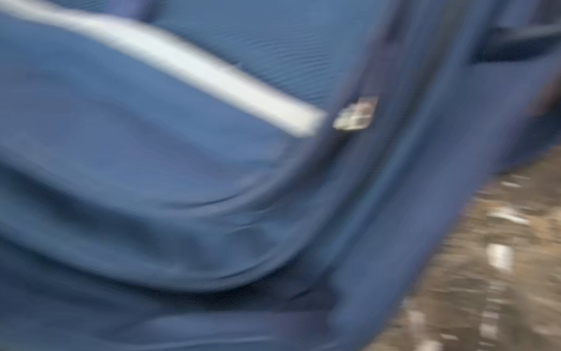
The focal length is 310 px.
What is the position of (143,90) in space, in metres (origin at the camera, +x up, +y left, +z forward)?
(0.023, 0.040, 0.101)

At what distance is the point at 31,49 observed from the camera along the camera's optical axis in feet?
0.37

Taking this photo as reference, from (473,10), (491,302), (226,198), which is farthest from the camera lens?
(491,302)

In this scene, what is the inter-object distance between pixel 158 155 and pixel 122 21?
0.04 metres

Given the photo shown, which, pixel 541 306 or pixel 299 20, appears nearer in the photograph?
pixel 299 20

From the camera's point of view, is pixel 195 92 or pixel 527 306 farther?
pixel 527 306

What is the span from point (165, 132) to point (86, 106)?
26mm

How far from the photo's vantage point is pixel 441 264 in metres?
0.14

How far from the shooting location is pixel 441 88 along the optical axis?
10.6cm

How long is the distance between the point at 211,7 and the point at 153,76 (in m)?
0.03

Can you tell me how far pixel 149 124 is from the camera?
9.9 centimetres

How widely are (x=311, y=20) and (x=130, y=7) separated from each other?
0.196 ft

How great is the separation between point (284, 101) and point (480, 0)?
3.13 inches

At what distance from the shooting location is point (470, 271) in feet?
0.46

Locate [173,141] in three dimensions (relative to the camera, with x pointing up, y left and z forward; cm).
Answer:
(0.9, 3.1, 9.6)

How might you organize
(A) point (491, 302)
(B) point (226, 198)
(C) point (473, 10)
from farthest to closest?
(A) point (491, 302) > (C) point (473, 10) > (B) point (226, 198)

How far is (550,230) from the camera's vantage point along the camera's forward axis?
0.444ft

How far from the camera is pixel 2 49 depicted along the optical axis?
11.4cm

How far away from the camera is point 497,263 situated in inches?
5.40

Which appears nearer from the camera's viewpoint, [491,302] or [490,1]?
[490,1]

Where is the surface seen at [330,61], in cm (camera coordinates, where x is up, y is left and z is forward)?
(3.2, -1.6, 10.0)

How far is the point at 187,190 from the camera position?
90mm
